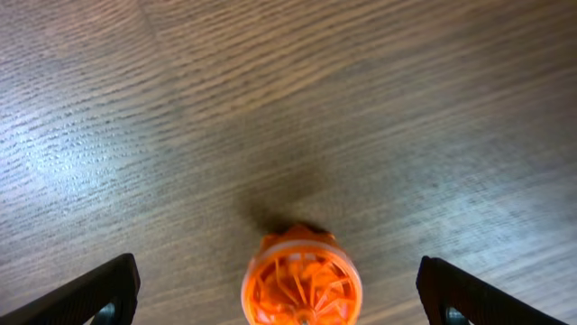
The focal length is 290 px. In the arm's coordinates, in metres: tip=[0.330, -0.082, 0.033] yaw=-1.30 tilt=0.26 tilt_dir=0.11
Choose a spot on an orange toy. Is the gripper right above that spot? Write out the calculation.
Orange toy: pixel (301, 283)
Going straight down, the gripper lands at: (281, 217)
Offset right in the image ≈ 0.007 m
Offset up in the image ≈ -0.019 m
Image right, in the arm's axes = (cos(yaw), sin(yaw)) = (cos(-1.30), sin(-1.30)) = (0.267, -0.964)
Image up, in the arm's axes = (-sin(yaw), cos(yaw)) = (0.964, 0.267)
Move = offset right × image right + offset up × image up = 0.007 × (0.267, -0.964) + (-0.019) × (0.964, 0.267) = (-0.016, -0.012) m
Target = tip + move = (0.330, -0.082) + (-0.016, -0.012) = (0.314, -0.094) m
Distance to move = √((-0.016)² + (-0.012)²) = 0.02000 m
Lined up (within 0.02 m)? 0.02000 ≥ 0.02, so no
